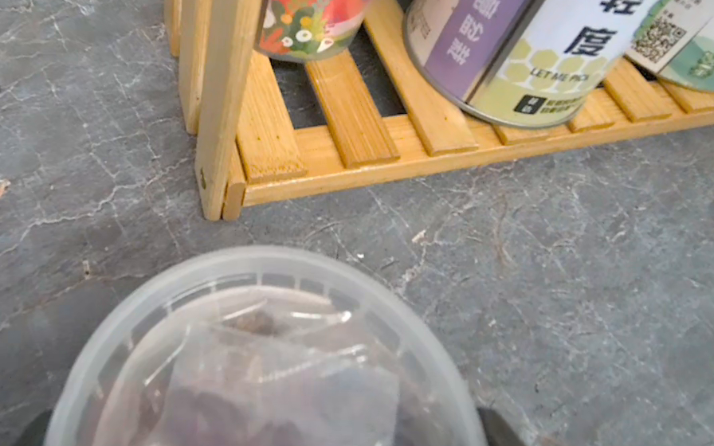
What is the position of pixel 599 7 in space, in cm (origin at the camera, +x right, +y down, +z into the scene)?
(6.8, -5.9, 16.1)

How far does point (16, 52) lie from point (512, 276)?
19.6cm

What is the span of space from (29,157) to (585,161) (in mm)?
215

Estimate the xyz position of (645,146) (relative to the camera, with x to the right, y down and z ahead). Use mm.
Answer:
(121, -33, 256)

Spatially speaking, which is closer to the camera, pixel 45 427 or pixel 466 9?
pixel 45 427

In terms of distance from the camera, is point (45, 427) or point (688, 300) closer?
point (45, 427)

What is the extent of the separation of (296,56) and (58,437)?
0.140 metres

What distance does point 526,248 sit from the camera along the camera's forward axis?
208mm

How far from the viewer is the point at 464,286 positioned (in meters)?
0.193

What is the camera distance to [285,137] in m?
0.171

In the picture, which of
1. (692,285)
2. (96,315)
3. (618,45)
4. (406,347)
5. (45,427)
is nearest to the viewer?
(45,427)

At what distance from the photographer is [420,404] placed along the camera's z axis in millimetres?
95

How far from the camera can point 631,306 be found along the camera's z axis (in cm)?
21.1

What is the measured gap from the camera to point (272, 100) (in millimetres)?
176

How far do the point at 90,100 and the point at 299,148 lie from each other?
79mm

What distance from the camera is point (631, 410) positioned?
19.0cm

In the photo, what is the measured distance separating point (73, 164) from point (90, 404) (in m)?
0.110

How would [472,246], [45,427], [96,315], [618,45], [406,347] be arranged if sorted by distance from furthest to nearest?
[472,246] > [618,45] > [96,315] > [406,347] > [45,427]

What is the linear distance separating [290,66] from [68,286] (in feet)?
0.361

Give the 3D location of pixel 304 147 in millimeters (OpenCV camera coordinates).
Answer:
(-18, -24, 176)

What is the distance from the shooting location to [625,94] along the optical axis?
23.5 cm

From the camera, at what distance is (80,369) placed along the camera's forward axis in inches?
3.14
